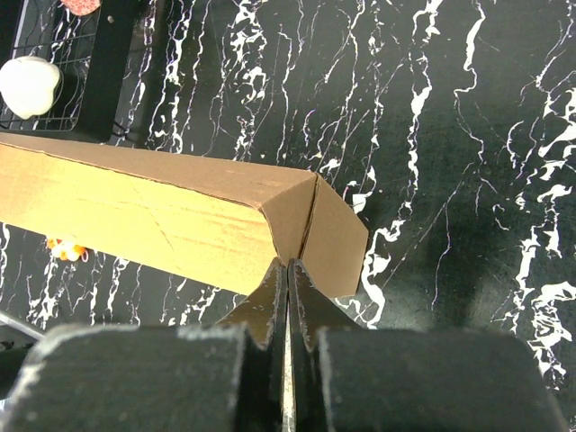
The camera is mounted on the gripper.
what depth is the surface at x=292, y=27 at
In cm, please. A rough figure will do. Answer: It's 40 centimetres away.
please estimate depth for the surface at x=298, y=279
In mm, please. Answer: Depth: 116 millimetres.
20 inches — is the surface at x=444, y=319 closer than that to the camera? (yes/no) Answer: yes
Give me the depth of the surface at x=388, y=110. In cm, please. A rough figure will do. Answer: 34 centimetres from the camera.
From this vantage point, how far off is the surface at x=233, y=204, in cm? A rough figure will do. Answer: 17 centimetres.
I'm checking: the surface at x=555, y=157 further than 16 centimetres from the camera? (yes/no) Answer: yes
